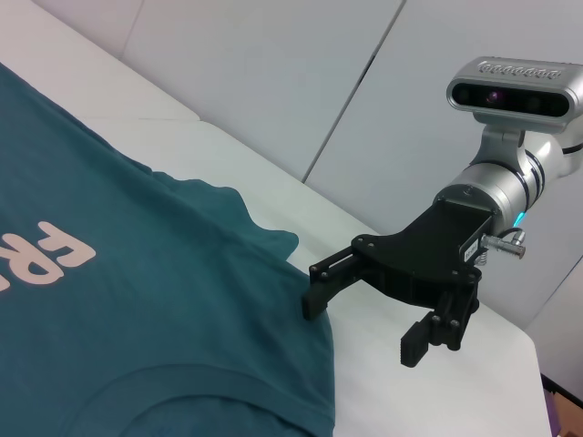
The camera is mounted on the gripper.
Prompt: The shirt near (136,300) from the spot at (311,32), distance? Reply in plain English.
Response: Roughly 59.4 centimetres in a straight line.

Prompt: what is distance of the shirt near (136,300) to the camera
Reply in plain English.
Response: 37.4 centimetres from the camera.

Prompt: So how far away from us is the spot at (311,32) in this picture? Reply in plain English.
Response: Its depth is about 84.1 centimetres.

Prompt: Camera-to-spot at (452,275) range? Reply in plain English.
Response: Maybe 33.9 centimetres.

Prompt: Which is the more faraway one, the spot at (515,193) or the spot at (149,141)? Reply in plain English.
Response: It's the spot at (149,141).

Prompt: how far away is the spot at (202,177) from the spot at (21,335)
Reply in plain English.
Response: The distance is about 37.4 centimetres.

